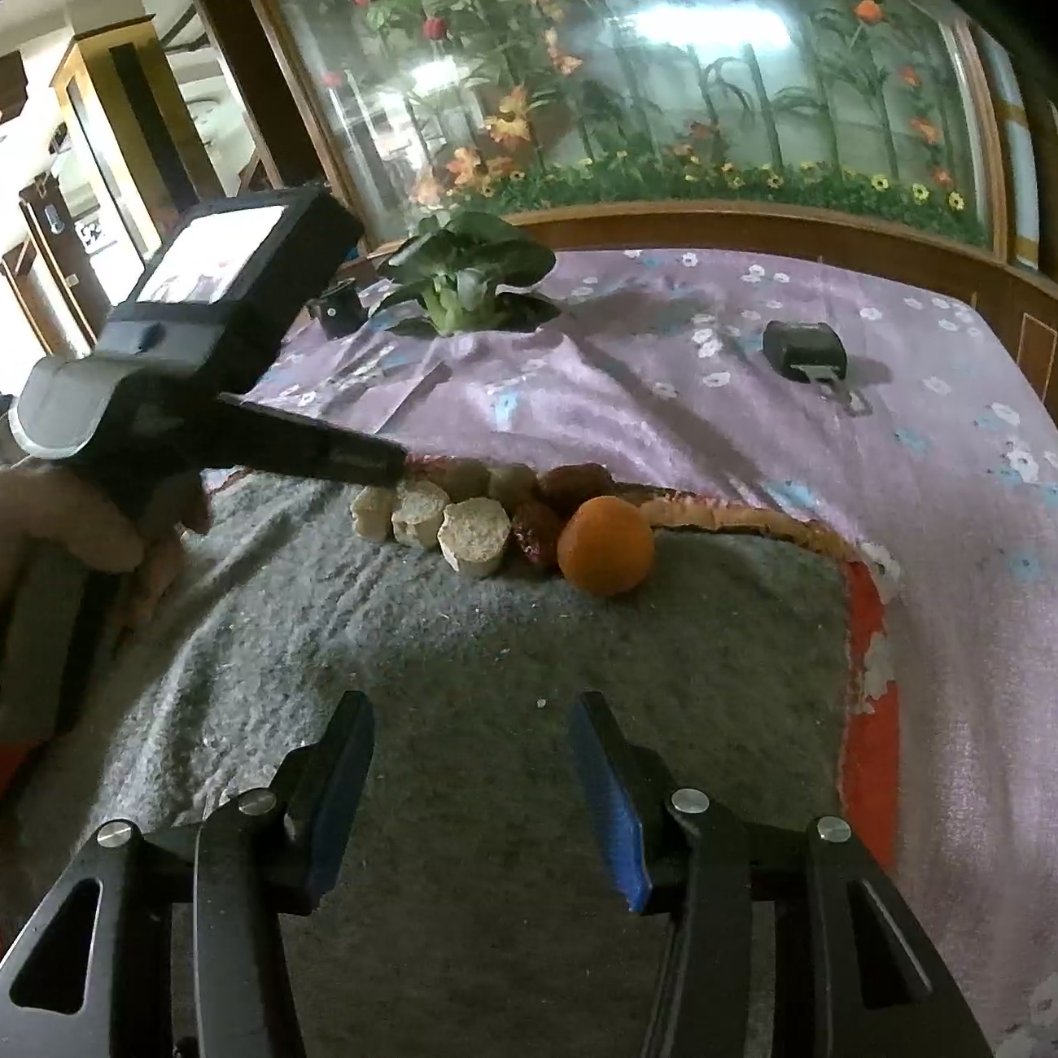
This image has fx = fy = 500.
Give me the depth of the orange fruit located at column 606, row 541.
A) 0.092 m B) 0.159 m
B
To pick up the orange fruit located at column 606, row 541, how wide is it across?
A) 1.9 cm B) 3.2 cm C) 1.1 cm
B
